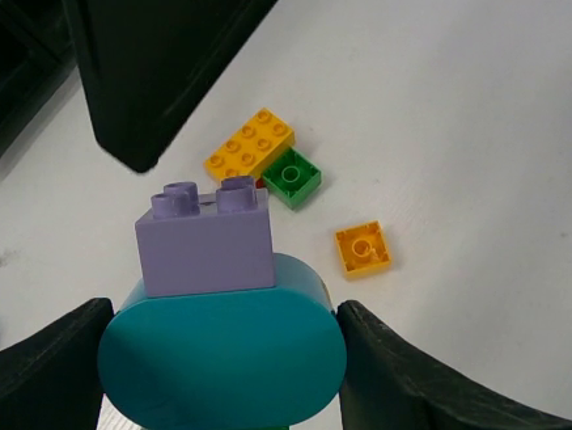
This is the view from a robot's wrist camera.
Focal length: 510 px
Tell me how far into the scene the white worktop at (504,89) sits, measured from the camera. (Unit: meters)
0.414 m
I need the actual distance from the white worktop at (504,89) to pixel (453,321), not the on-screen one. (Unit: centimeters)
18.7 cm
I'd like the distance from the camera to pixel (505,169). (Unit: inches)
15.3 in
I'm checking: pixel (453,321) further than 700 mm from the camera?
no
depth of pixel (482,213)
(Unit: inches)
14.8 in
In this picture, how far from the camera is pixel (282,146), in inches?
14.8 in
